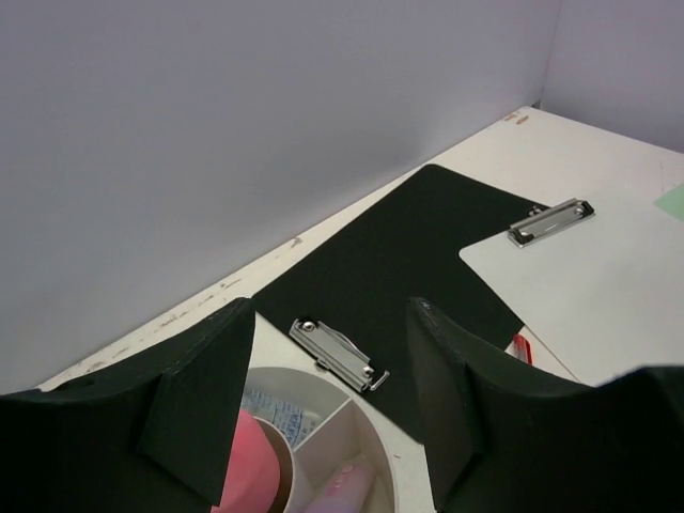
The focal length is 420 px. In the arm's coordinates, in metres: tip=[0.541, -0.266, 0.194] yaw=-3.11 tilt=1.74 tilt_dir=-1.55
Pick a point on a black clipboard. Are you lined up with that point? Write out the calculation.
Black clipboard: pixel (406, 257)
Going straight down, the gripper lands at: (359, 447)
Gap right in the picture: about 0.046 m
Gap up in the picture: about 0.230 m
Picture right, in the arm's axes = (cos(yaw), sin(yaw)) = (cos(-3.11), sin(-3.11)) = (-1.000, -0.032)
Picture up, in the arm's axes = (-sin(yaw), cos(yaw)) = (0.032, -1.000)
Move = gap right * picture right + gap up * picture up = 0.046 * (-1.000, -0.032) + 0.230 * (0.032, -1.000) = (-0.039, -0.231) m
Target = tip + move = (0.541, -0.266) + (-0.039, -0.231) = (0.502, -0.497) m
Distance to move = sqrt((-0.039)^2 + (-0.231)^2) = 0.234 m
Lined up (within 0.02 m)? 0.234 >= 0.02, so no
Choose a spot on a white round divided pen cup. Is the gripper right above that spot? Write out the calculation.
White round divided pen cup: pixel (321, 428)
Going straight down, the gripper lands at: (359, 447)
Gap right in the picture: about -0.018 m
Gap up in the picture: about 0.003 m
Picture right, in the arm's axes = (cos(yaw), sin(yaw)) = (cos(-3.11), sin(-3.11)) = (-1.000, -0.032)
Picture up, in the arm's axes = (-sin(yaw), cos(yaw)) = (0.032, -1.000)
Move = gap right * picture right + gap up * picture up = -0.018 * (-1.000, -0.032) + 0.003 * (0.032, -1.000) = (0.018, -0.002) m
Target = tip + move = (0.541, -0.266) + (0.018, -0.002) = (0.559, -0.268) m
Distance to move = sqrt(0.018^2 + (-0.002)^2) = 0.018 m
Lined up (within 0.02 m)? 0.018 < 0.02, so yes
